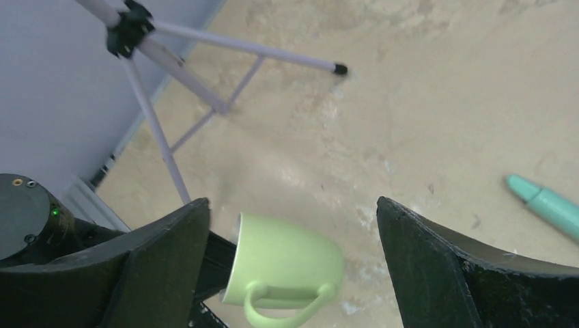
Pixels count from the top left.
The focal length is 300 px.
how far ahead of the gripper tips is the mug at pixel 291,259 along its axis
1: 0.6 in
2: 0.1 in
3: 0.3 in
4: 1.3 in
4: 1.3 in

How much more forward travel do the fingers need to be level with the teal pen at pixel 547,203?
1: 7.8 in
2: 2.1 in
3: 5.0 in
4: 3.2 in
3: 5.0 in

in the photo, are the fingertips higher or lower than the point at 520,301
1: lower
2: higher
2: higher

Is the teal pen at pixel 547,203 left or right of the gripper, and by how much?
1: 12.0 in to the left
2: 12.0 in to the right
2: 12.0 in to the right

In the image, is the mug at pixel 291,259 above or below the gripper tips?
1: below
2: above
1: below

